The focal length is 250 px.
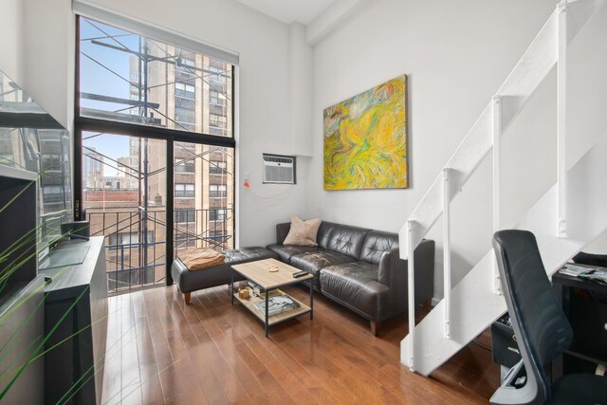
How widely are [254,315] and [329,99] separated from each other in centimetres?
335

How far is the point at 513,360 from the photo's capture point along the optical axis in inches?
57.4

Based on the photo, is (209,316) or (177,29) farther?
(177,29)

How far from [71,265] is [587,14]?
2.84 meters

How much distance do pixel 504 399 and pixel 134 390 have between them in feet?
6.02

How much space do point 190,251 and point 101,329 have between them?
1.51 meters

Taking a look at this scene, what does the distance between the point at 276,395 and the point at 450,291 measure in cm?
123

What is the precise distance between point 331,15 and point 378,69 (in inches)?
51.0

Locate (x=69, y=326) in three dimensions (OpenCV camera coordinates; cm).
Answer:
(-101, 54, 109)

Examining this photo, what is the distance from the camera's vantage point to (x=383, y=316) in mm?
2184

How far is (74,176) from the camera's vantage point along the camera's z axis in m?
2.78

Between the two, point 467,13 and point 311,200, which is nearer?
point 467,13

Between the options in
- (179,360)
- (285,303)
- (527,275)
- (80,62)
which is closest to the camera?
(527,275)

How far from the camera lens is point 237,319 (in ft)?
8.04

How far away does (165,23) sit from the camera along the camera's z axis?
321cm

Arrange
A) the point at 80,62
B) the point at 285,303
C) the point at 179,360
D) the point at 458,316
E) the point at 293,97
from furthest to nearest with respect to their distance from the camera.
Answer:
1. the point at 293,97
2. the point at 80,62
3. the point at 285,303
4. the point at 179,360
5. the point at 458,316

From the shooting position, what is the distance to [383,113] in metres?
3.17

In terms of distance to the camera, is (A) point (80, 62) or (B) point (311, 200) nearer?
(A) point (80, 62)

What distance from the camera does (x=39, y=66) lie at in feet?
8.11

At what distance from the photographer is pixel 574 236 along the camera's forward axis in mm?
1117

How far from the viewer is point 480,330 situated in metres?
1.39

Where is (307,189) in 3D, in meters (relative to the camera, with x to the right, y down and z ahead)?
(0.08, -0.24, 4.57)

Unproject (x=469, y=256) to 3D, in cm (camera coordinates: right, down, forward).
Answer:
(162, 53, 246)
